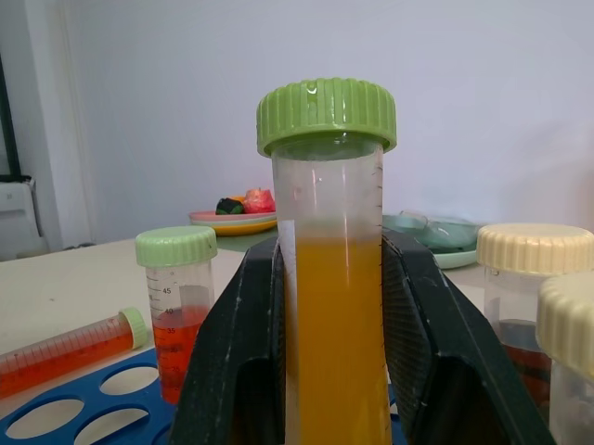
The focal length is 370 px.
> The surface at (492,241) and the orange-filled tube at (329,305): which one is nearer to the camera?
The orange-filled tube at (329,305)
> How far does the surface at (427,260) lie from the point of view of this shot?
2.9 inches
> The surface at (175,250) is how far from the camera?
6.1 inches
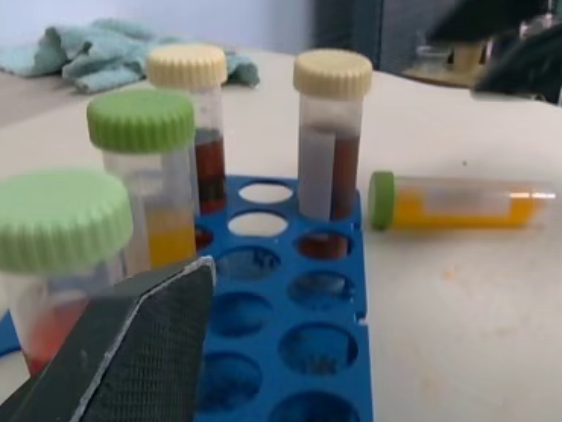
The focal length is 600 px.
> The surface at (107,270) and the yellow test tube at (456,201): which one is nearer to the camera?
The surface at (107,270)
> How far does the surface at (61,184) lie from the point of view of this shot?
6.0 inches
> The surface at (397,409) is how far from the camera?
9.3 inches
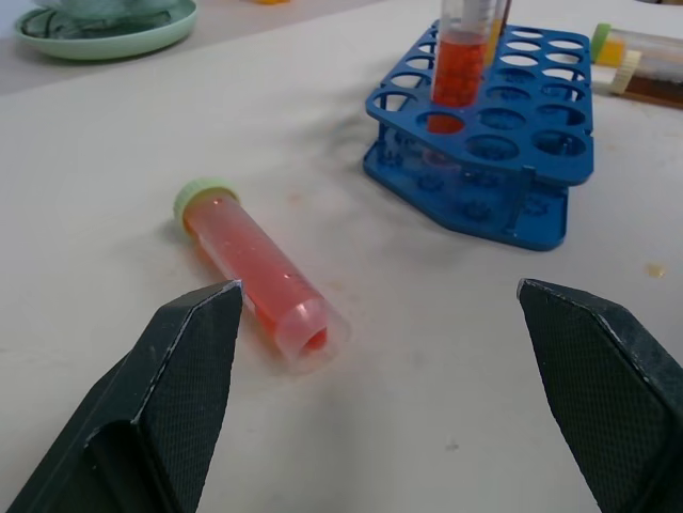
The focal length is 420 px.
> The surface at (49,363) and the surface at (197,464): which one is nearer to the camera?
The surface at (197,464)
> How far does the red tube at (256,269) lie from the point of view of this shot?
7.0 inches
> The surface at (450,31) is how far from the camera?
8.8 inches
